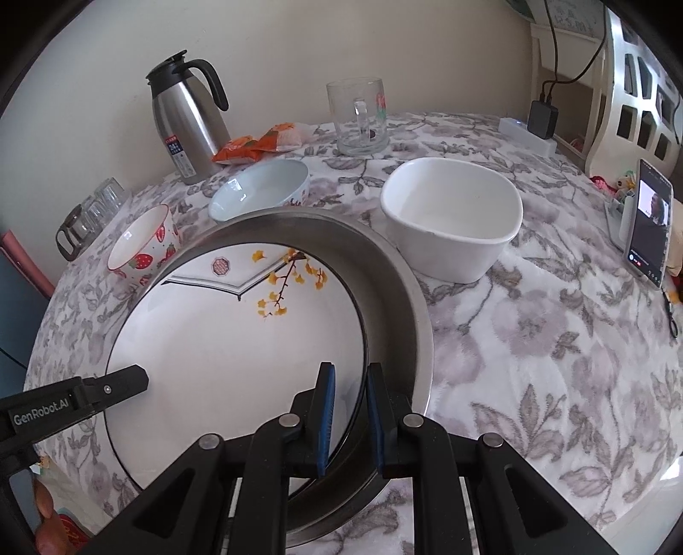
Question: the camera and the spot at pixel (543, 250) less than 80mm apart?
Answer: Nope.

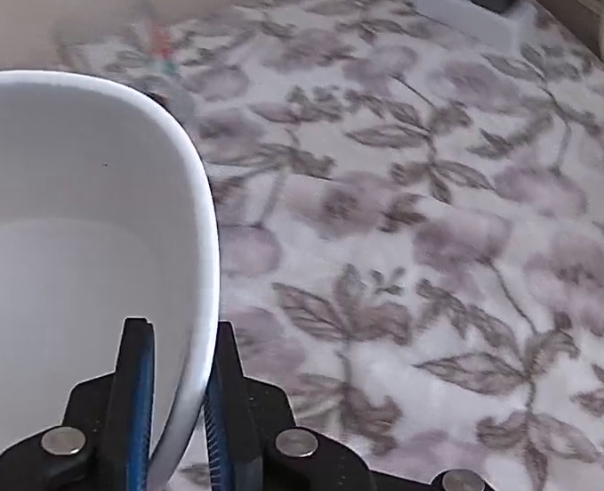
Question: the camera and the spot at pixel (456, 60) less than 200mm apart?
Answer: Nope.

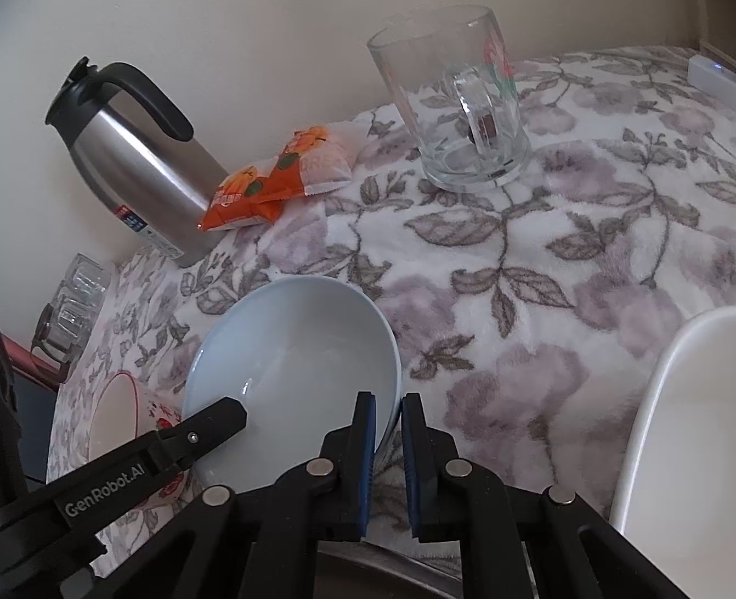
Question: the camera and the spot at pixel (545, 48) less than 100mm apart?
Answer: Nope.

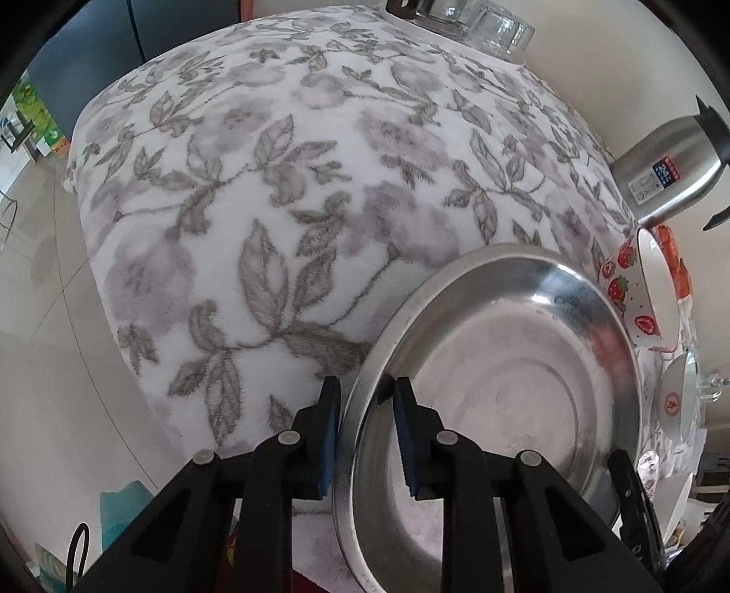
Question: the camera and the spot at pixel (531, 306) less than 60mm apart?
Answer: Nope.

